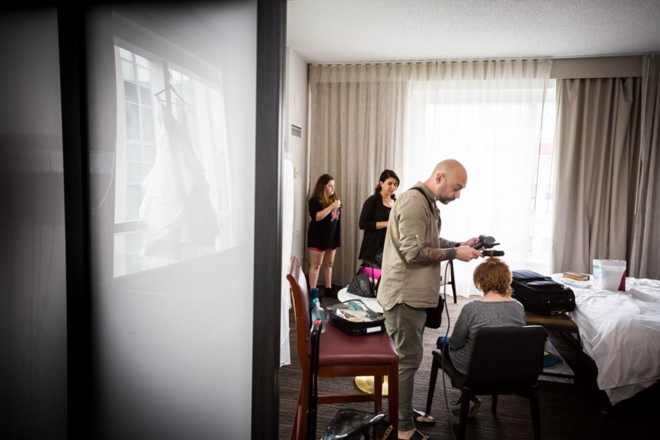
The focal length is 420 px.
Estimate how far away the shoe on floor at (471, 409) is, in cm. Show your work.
Endpoints: (451, 408), (480, 407)
Real span ≈ 16.4 cm
Apparent span = √((480 - 451)² + (408 - 407)²) = 29 px
Depth = focal length · real span / apparent span = 420 · 16.4 / 29 = 237.5 cm
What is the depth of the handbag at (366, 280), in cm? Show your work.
Endpoints: (368, 262), (361, 296)
Real span ≈ 23.7 cm
Apparent span = √((368 - 361)² + (296 - 262)²) = 35 px
Depth = focal length · real span / apparent span = 420 · 23.7 / 35 = 284.4 cm
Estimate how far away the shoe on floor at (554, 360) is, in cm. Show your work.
Endpoints: (543, 361), (563, 361)
Real span ≈ 14.2 cm
Apparent span = 563 - 543 = 20 px
Depth = focal length · real span / apparent span = 420 · 14.2 / 20 = 298.2 cm
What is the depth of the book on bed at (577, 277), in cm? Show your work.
Endpoints: (562, 274), (589, 278)
Real span ≈ 21.6 cm
Apparent span = √((589 - 562)² + (278 - 274)²) = 27 px
Depth = focal length · real span / apparent span = 420 · 21.6 / 27 = 336.0 cm
